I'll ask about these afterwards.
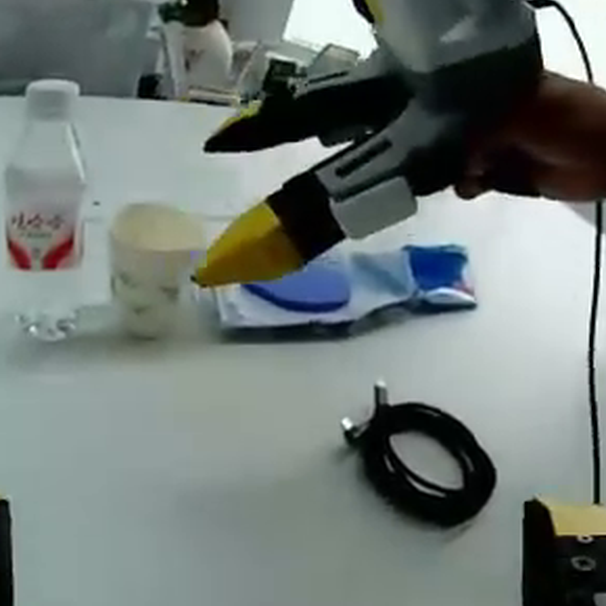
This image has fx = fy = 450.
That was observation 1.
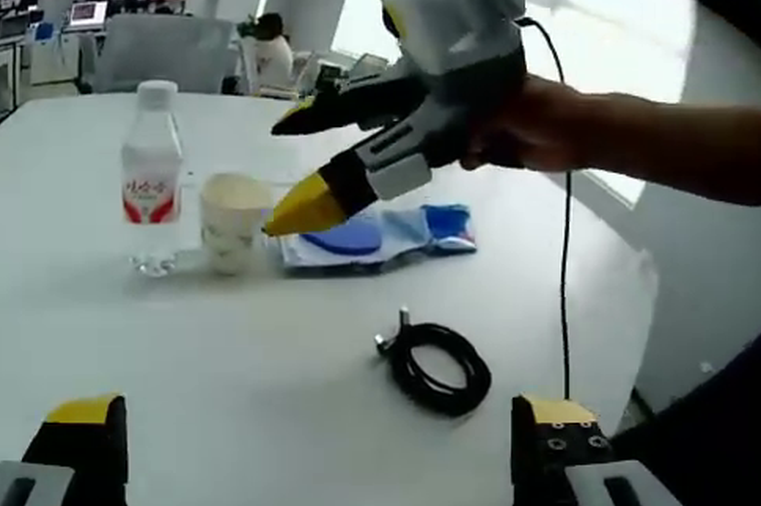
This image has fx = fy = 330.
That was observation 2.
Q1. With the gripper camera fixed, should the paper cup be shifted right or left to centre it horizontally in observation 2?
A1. right

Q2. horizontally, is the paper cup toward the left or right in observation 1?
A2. left

